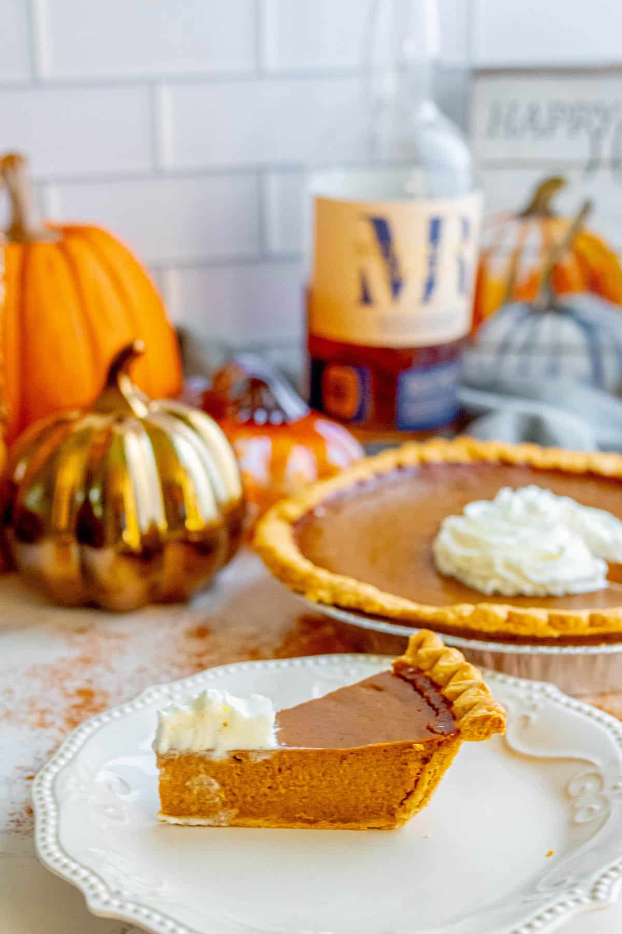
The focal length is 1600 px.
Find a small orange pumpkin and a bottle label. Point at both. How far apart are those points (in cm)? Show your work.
Small orange pumpkin: at (275, 433), depth ≈ 80.0 cm
Bottle label: at (394, 271), depth ≈ 84.0 cm
Difference in the image plane ≈ 10.6 cm
Depth difference = 84.0 − 80.0 = 4.0 cm
Straight-line distance = √(difference in the image plane² + depth difference²) = √(10.6² + 4.0²) = 11.3 cm
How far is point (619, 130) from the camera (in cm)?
92.7
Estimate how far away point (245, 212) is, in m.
0.955
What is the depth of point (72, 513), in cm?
69.4
